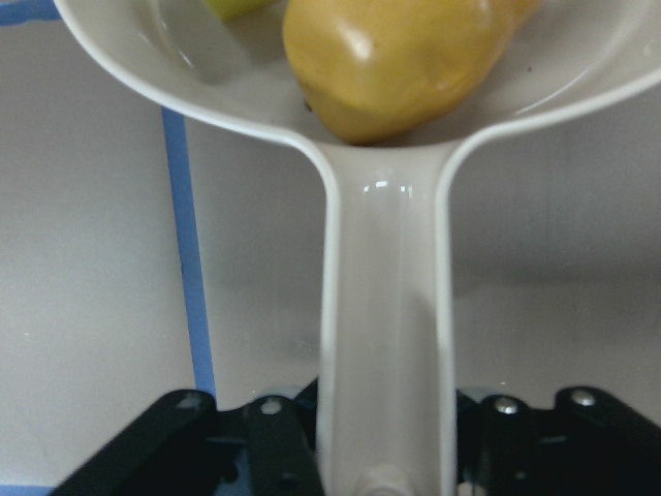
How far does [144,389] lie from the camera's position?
9.23 inches

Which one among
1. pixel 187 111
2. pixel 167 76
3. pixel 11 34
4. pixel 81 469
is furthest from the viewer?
pixel 11 34

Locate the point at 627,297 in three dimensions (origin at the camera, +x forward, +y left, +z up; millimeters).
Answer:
(205, -123, -21)

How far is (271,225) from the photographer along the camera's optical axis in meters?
0.215

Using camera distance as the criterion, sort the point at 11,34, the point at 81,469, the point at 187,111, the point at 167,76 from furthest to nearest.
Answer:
the point at 11,34 → the point at 167,76 → the point at 187,111 → the point at 81,469

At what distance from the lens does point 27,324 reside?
235 millimetres

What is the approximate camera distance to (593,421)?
0.328 feet

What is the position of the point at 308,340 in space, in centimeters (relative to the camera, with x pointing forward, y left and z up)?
(22.2, 1.4, -4.3)

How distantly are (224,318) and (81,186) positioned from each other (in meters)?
0.089

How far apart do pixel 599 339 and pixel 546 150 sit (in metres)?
0.085

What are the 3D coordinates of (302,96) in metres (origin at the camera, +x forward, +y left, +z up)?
(0.188, 0.014, 0.059)

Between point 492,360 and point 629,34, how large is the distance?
0.138m

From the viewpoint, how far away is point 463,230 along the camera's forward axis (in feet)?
0.680

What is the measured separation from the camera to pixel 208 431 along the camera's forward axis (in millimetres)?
105

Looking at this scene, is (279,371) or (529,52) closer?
(529,52)

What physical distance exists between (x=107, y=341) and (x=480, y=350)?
0.575ft

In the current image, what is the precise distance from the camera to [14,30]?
21.2cm

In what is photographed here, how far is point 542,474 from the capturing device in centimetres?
8.5

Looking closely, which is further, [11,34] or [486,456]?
[11,34]

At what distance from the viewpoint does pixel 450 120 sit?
18.3 cm

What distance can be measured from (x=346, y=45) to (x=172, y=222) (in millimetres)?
118

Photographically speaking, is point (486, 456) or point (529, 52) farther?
point (529, 52)

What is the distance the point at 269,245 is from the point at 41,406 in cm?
14.5
